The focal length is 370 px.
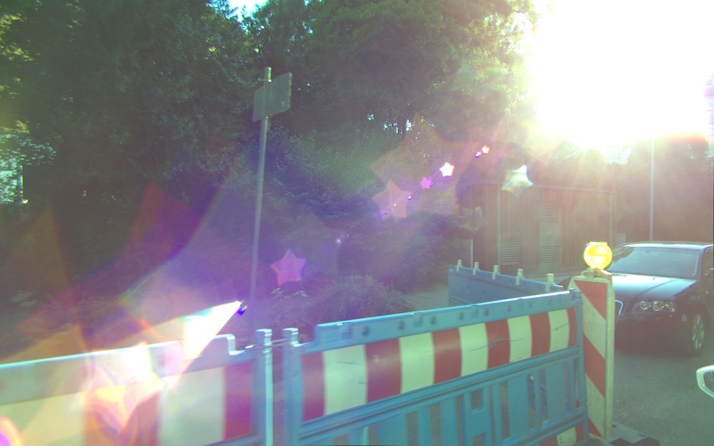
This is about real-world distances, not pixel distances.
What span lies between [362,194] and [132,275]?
15.9ft

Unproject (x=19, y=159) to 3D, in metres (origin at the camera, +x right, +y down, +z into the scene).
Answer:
(-6.18, -1.15, 6.64)

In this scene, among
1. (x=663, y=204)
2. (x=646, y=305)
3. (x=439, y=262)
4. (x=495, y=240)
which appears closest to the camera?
(x=646, y=305)

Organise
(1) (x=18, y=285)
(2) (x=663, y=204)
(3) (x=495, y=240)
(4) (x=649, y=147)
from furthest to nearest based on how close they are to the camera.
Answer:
1. (2) (x=663, y=204)
2. (4) (x=649, y=147)
3. (3) (x=495, y=240)
4. (1) (x=18, y=285)

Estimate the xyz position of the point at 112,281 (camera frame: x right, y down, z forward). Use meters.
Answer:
(-4.64, 1.01, 6.88)

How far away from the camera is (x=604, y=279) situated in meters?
2.60

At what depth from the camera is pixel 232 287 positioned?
7.38 m

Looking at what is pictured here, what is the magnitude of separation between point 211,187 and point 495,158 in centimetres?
1031

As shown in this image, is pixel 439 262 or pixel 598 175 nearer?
pixel 439 262

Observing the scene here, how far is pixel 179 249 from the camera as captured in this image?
294 inches

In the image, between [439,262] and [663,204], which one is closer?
[439,262]

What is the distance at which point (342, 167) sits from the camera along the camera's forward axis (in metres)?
8.76

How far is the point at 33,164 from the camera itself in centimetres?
617

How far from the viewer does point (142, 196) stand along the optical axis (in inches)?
313

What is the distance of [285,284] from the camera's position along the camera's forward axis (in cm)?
792

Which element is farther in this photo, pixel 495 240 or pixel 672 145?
pixel 672 145

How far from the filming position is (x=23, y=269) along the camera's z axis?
650 cm

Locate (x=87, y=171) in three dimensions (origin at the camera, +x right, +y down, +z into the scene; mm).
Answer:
(-4233, -810, 5689)

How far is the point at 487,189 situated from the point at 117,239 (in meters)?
9.55

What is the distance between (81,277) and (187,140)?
302cm

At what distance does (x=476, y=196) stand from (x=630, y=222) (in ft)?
41.3

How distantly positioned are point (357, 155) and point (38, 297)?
704cm

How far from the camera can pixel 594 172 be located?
1819 centimetres
